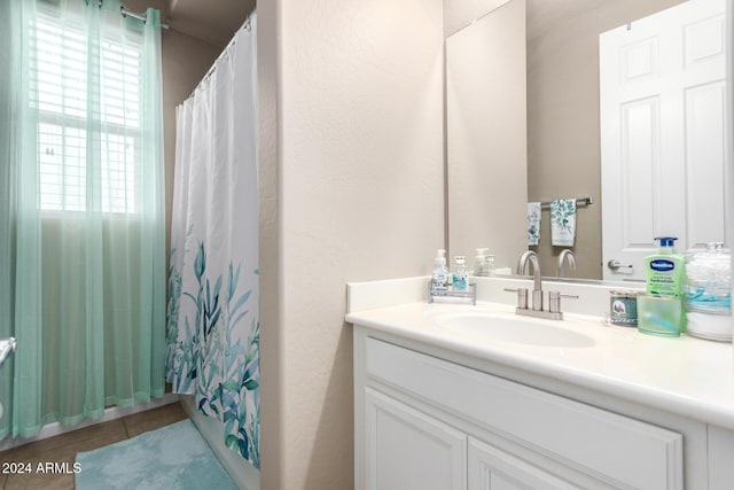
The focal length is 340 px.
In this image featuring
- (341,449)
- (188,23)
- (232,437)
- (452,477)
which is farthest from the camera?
(188,23)

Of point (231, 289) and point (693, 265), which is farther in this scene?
point (231, 289)

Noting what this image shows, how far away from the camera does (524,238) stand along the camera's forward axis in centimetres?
119

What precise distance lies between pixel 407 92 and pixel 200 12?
5.25ft

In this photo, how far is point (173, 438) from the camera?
173cm

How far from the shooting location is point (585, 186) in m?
1.05

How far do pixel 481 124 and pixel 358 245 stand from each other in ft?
2.32

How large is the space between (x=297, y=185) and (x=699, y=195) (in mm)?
1043

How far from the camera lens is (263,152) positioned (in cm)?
102

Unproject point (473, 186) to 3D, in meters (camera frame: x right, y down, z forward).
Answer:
(0.43, -0.24, 1.35)

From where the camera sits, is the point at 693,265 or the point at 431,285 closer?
the point at 693,265

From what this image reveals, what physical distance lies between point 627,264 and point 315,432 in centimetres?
104

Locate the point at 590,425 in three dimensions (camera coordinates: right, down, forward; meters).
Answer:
(0.37, 0.30, 0.56)

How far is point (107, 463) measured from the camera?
1.54m

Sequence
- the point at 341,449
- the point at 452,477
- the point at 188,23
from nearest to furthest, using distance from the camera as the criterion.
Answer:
1. the point at 452,477
2. the point at 341,449
3. the point at 188,23

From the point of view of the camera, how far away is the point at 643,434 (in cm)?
51

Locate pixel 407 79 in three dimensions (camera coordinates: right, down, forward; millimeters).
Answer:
(155, -627, 1276)

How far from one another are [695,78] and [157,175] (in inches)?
94.3

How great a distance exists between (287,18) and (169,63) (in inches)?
66.2

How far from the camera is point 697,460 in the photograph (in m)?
0.48

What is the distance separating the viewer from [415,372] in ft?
2.80

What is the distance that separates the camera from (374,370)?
98 cm

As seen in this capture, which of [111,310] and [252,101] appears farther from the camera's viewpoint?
[111,310]
